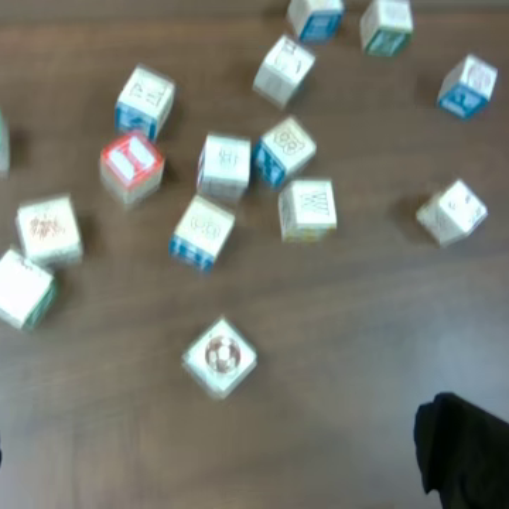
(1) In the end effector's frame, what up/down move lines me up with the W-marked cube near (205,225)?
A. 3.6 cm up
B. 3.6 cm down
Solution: B
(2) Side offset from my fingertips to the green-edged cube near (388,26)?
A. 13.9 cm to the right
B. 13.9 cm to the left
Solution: A
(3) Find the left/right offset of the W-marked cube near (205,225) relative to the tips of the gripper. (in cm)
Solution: 0.5 cm to the left
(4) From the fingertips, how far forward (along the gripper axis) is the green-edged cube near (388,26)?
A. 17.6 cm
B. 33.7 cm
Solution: B
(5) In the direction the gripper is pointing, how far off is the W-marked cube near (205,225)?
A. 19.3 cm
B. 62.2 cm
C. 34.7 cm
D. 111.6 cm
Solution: A
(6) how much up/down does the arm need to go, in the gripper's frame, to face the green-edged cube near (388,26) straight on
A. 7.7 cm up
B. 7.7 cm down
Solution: A
